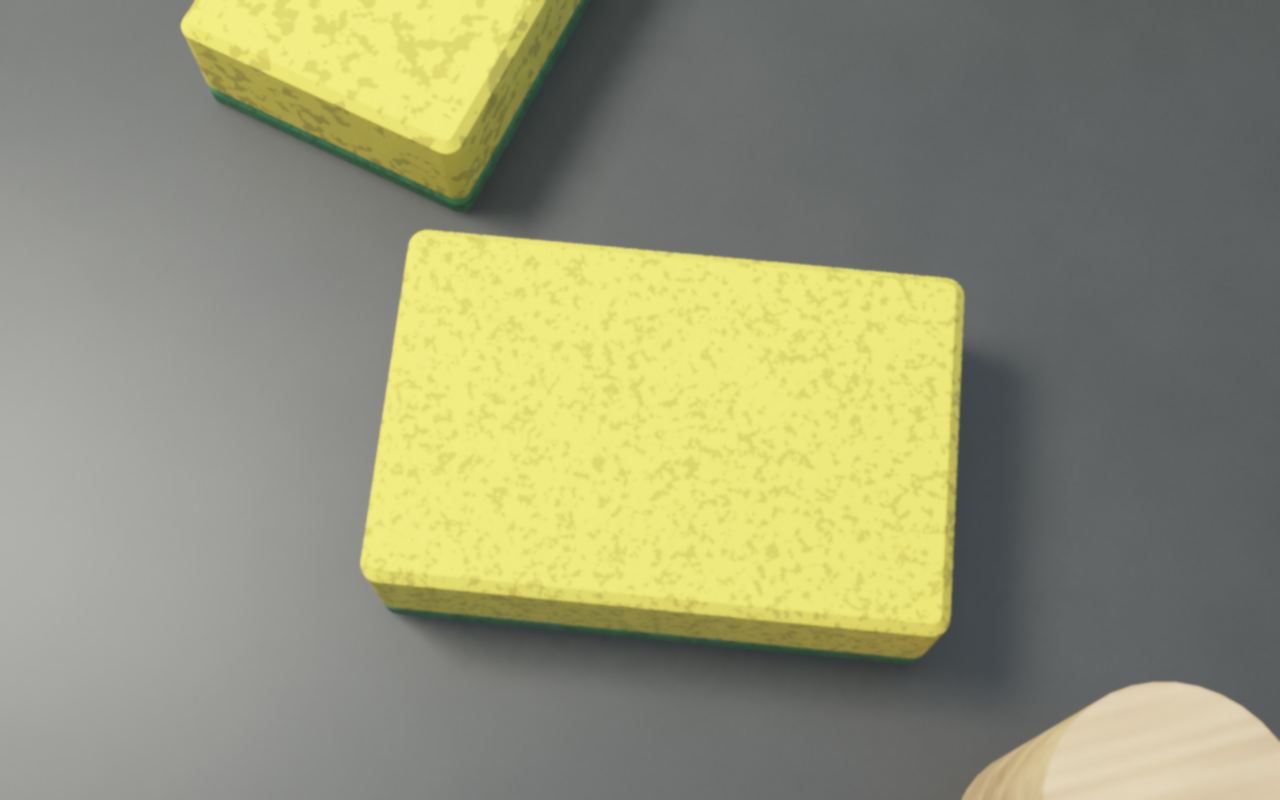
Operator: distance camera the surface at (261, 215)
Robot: 387mm
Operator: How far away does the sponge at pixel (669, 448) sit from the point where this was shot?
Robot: 335mm
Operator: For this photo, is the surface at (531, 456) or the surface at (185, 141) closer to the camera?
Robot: the surface at (531, 456)
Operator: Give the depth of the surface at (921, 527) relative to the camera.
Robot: 331mm
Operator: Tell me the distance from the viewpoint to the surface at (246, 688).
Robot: 354mm
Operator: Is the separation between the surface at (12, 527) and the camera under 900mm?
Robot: yep
